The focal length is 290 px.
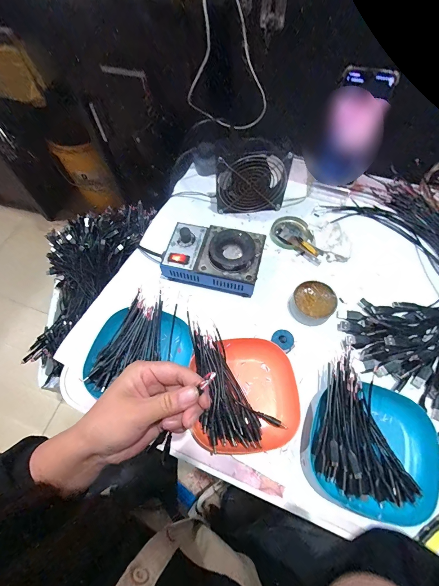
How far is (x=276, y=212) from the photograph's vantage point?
0.542 metres

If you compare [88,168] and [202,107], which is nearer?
[202,107]

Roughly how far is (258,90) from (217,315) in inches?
15.88

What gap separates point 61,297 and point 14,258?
0.632 m

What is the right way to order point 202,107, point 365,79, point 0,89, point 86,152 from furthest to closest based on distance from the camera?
point 86,152 → point 0,89 → point 202,107 → point 365,79

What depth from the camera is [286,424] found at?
35.3cm

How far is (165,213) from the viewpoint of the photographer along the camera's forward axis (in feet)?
1.789

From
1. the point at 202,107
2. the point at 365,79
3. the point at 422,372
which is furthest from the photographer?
the point at 202,107

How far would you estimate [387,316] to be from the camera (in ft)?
1.399

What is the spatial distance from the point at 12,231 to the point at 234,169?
1093 mm

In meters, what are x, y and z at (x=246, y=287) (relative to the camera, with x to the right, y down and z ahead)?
(0.040, -0.008, 0.440)

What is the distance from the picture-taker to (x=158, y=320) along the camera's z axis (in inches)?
16.33

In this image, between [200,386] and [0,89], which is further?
[0,89]

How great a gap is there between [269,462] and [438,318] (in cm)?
31.4

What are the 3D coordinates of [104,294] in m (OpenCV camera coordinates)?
(-0.191, 0.004, 0.467)

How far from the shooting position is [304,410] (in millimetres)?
377

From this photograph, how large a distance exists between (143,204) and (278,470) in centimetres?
73.2

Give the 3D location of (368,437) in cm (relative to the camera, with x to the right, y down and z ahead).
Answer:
(17.9, 17.5, 34.3)

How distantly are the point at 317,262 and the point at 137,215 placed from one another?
21.14 inches

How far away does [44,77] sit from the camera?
0.665 metres

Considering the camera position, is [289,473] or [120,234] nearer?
[289,473]

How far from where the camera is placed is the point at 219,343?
391mm

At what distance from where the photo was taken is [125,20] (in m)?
0.477
